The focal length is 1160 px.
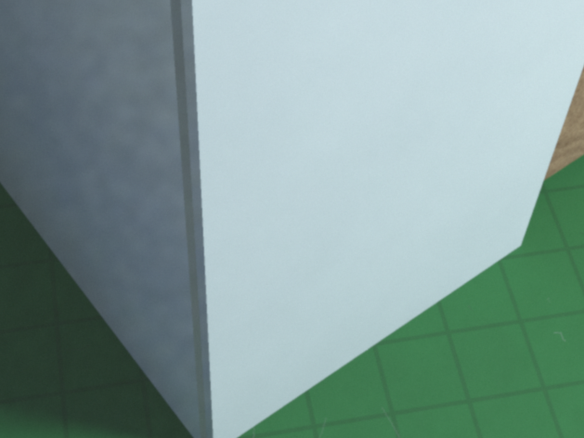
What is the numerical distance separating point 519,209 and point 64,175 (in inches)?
9.53

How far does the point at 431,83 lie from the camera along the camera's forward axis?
45.5 centimetres

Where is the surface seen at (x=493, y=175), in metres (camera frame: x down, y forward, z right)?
(-0.021, 0.563, 0.098)

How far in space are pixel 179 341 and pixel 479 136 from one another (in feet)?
0.53

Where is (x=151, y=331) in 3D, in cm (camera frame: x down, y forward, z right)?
(5.3, 55.0, -6.6)

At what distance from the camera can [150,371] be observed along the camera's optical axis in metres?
0.59

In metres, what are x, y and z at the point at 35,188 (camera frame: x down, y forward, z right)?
(-0.016, 0.605, -0.134)

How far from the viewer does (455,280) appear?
63.4 cm

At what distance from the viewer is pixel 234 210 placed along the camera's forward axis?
426mm

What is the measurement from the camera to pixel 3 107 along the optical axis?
574 millimetres

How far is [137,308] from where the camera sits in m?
0.55

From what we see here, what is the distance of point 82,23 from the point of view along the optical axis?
40.7 cm

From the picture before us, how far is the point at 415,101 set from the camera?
45.7 cm

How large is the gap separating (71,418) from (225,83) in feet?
0.93

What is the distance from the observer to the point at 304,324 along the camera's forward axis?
54.2 centimetres
